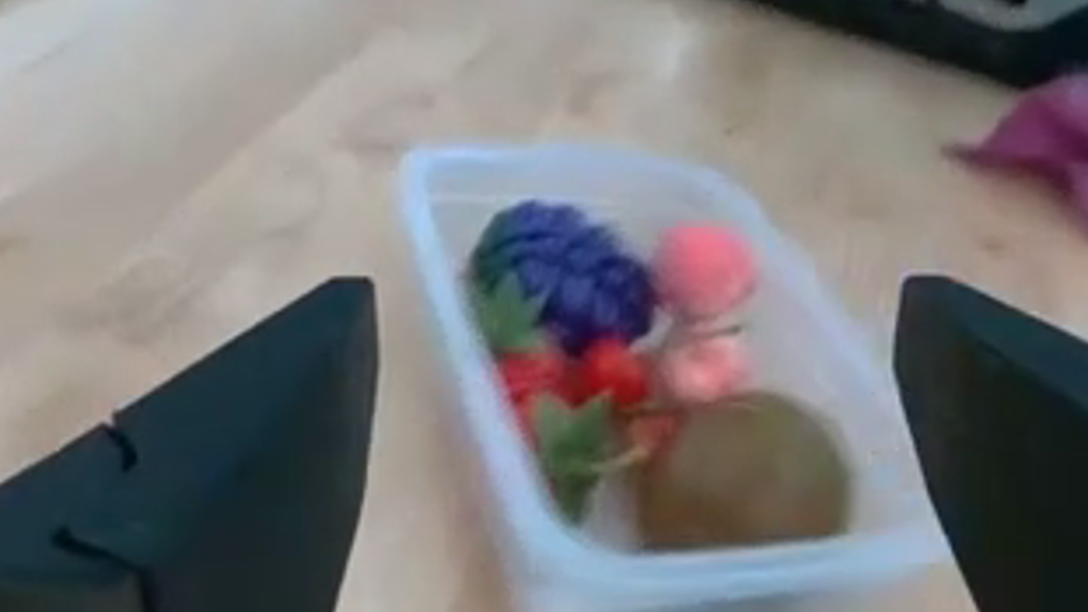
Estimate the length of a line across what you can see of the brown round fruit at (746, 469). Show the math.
Actual size ≈ 5.6 cm
Opposite edges: (637, 478), (846, 461)
Size in the image = sqrt((846 - 637)^2 + (478 - 461)^2) = 210 px
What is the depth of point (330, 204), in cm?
41.7
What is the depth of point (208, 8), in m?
0.531
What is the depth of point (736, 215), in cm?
37.4
